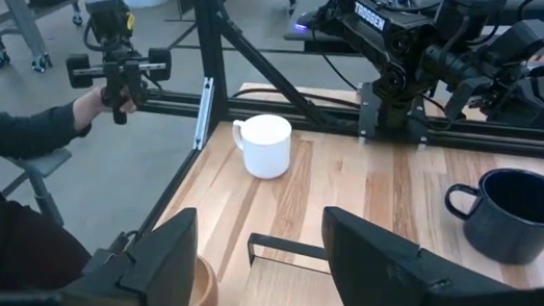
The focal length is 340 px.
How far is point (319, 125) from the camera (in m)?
0.703
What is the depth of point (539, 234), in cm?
40.1
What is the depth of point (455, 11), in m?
0.453
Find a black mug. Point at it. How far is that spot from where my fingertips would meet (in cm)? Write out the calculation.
Where the fingertips would meet: at (260, 218), depth ≈ 10.9 cm
Black mug: at (512, 218), depth ≈ 40.3 cm
Ahead = object depth - fingertip depth = 40.3 - 10.9 = 29.4 cm
Right of the fingertips ≈ 33.3 cm
Down from the fingertips ≈ 5.1 cm
Distance = √(ahead² + right² + down²) = √(29.4² + 33.3² + 5.1²) = 44.7 cm
